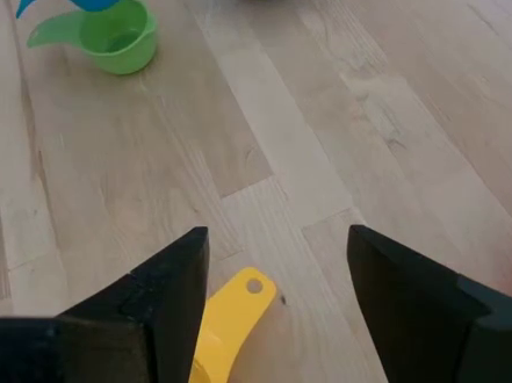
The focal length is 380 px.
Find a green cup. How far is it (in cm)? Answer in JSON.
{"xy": [114, 33], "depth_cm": 37.1}
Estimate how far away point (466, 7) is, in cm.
34.5
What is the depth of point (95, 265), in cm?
29.8
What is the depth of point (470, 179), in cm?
28.3
